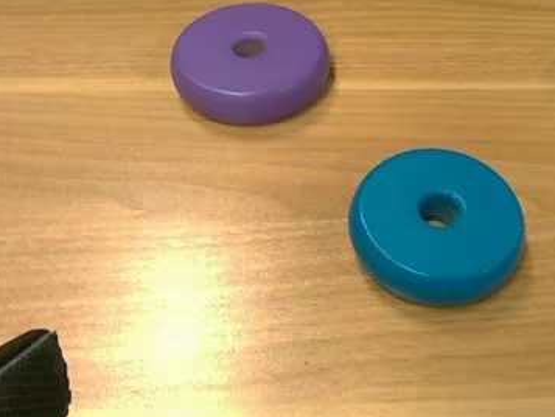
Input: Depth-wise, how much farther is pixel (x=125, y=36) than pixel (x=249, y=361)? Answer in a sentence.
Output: Relative to the camera, pixel (x=125, y=36) is deeper than pixel (x=249, y=361) by 118 mm.
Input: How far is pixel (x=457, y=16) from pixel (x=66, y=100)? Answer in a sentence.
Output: In the real scene, pixel (x=457, y=16) and pixel (x=66, y=100) are separated by 214 mm, point to point.
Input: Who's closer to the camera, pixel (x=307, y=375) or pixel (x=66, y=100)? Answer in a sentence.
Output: When pixel (x=307, y=375) and pixel (x=66, y=100) are compared by distance to the camera, the closer is pixel (x=307, y=375).
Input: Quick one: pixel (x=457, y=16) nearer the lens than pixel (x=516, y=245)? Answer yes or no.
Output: no
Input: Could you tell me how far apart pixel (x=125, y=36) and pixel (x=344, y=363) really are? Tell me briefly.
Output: The distance from pixel (x=125, y=36) to pixel (x=344, y=363) is 217 mm.
